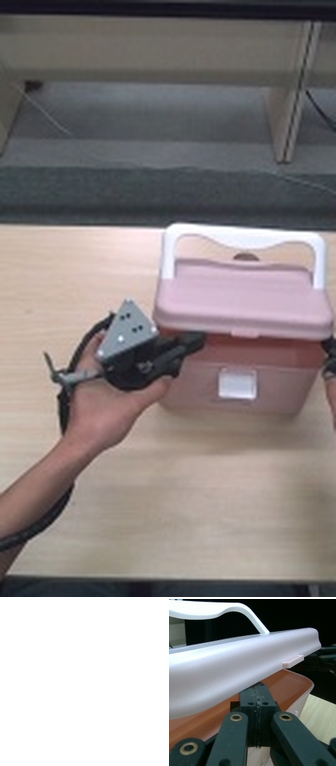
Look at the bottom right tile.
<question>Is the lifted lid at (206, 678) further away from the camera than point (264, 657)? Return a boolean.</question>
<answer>false</answer>
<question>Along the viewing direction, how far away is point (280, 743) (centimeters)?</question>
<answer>6.7</answer>
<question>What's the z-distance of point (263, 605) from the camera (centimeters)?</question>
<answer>95.4</answer>
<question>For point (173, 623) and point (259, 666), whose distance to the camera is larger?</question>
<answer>point (173, 623)</answer>
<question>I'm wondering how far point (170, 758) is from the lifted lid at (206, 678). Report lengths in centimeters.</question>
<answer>3.7</answer>
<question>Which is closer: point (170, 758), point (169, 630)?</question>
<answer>point (170, 758)</answer>
